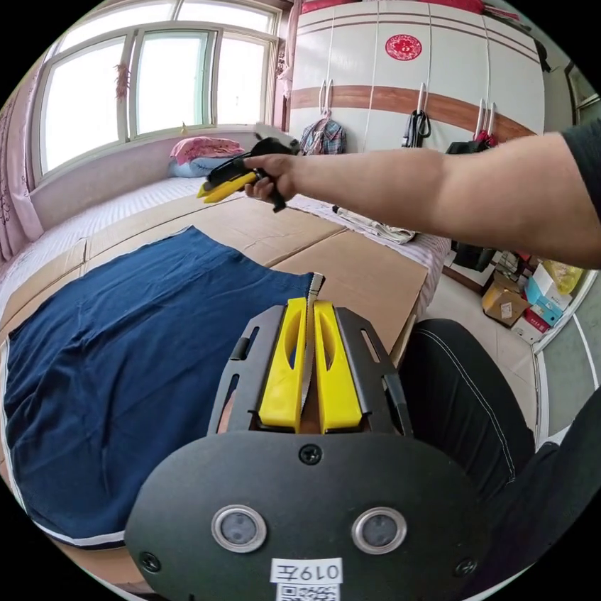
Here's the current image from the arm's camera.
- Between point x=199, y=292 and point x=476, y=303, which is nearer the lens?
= point x=199, y=292
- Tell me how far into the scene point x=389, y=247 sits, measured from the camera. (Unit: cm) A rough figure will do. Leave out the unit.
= 76
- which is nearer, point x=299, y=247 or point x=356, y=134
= point x=299, y=247
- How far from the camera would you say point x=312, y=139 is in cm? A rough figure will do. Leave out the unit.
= 244
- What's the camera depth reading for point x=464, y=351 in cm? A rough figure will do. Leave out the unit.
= 39
